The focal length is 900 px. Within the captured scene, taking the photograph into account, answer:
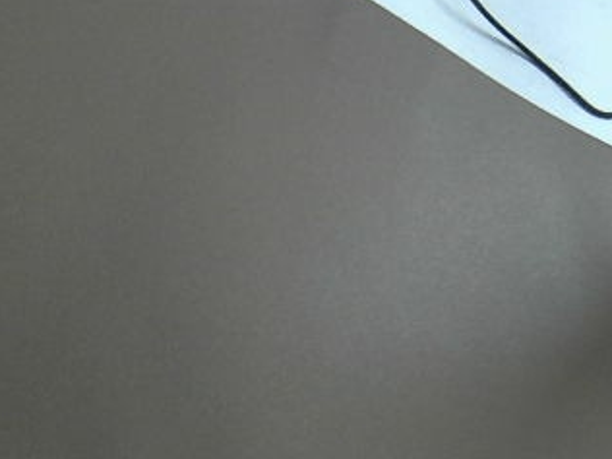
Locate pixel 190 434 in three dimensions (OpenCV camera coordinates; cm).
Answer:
(-3.2, 5.7, 24.7)

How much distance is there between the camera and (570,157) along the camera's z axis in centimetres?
35.3

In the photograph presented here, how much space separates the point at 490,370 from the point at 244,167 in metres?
0.10

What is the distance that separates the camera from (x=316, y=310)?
0.28 metres

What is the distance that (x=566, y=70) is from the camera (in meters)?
0.52

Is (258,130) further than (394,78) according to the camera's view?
No

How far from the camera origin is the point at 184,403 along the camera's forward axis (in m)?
0.25

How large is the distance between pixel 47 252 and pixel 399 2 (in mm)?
295

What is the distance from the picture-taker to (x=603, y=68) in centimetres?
53.8

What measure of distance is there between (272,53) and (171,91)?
0.137 ft

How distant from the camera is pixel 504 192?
1.088 feet

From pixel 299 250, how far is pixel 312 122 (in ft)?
0.16

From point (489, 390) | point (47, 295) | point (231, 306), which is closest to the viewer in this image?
point (47, 295)

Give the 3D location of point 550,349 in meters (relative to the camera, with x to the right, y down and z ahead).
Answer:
(0.086, 0.042, 0.312)

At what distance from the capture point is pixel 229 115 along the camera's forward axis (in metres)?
0.30

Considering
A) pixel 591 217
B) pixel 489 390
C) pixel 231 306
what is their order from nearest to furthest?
pixel 231 306, pixel 489 390, pixel 591 217

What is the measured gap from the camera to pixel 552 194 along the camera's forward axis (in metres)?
0.34

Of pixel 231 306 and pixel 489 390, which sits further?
pixel 489 390

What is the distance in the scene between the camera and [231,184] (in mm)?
285

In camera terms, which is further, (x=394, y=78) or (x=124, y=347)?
(x=394, y=78)

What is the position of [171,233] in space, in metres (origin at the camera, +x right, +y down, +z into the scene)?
(-0.040, 0.001, 0.270)

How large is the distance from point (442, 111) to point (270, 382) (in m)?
0.13

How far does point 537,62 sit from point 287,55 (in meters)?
0.24
